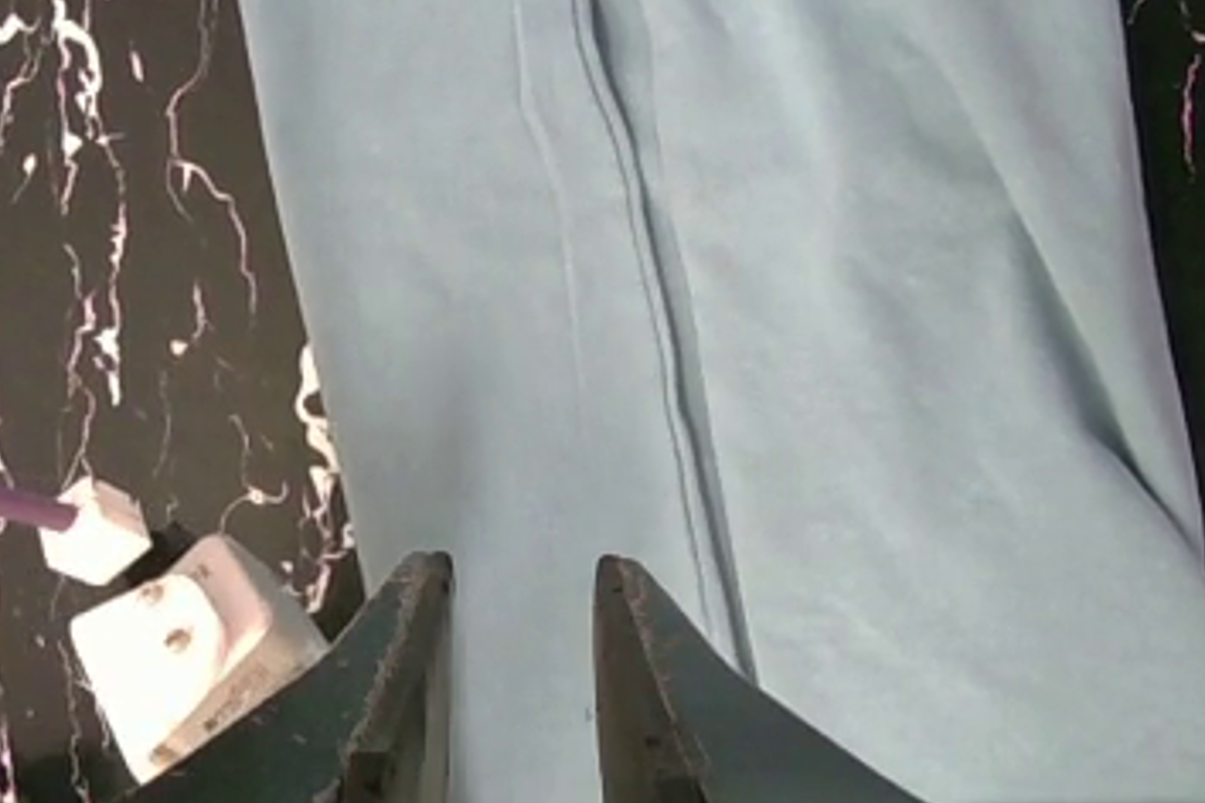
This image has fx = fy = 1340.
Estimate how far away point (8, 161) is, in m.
0.476
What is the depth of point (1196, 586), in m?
0.324
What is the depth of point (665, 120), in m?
0.360
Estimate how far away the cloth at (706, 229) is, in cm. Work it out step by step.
Real size ≈ 23.9 cm
Edges: (306, 315), (1131, 139)
Size in pixels = sqrt((1131 - 306)^2 + (315 - 139)^2) = 844 px
Distance = focal length * real size / size in pixels = 1340 * 23.9 / 844 = 37.9 cm
